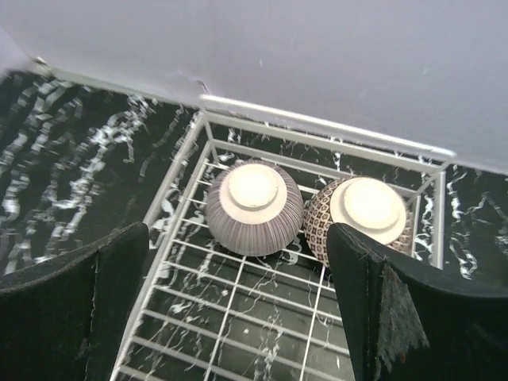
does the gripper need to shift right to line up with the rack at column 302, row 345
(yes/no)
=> Yes.
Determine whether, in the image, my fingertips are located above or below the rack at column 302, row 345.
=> Above.
